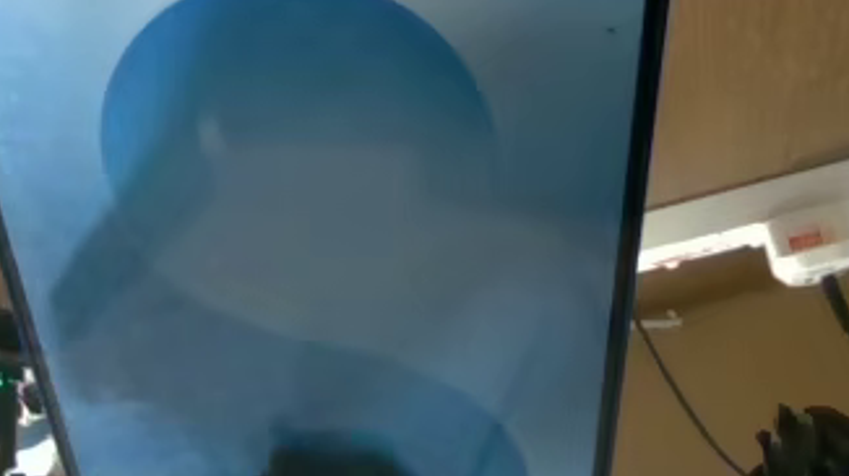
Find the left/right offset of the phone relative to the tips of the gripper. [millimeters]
left by 18 mm
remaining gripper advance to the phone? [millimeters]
12 mm
